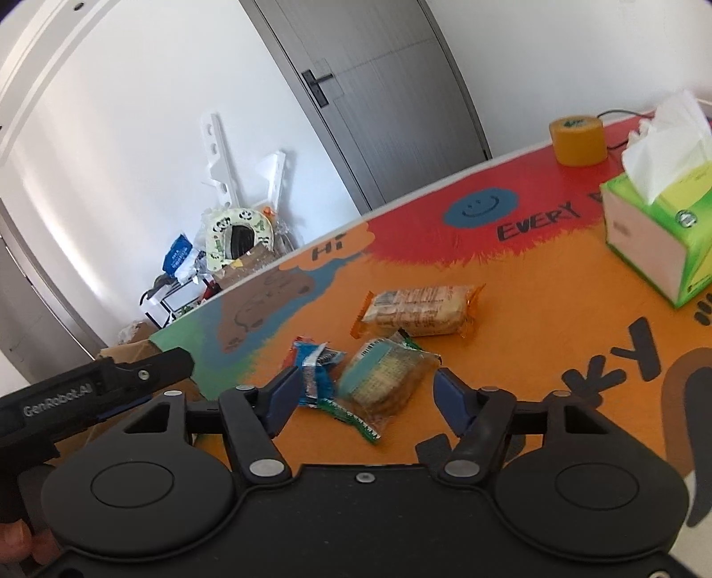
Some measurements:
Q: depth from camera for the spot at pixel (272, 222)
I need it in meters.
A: 1.613 meters.
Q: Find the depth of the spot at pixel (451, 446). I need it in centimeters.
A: The depth is 17.4 centimeters.
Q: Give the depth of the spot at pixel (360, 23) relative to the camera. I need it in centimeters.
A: Somewhere near 129.2 centimeters.
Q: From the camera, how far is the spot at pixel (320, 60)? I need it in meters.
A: Around 1.395 meters.
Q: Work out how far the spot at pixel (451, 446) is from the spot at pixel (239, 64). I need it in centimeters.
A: ~189.0 centimeters
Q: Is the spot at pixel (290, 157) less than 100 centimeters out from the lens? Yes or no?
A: no
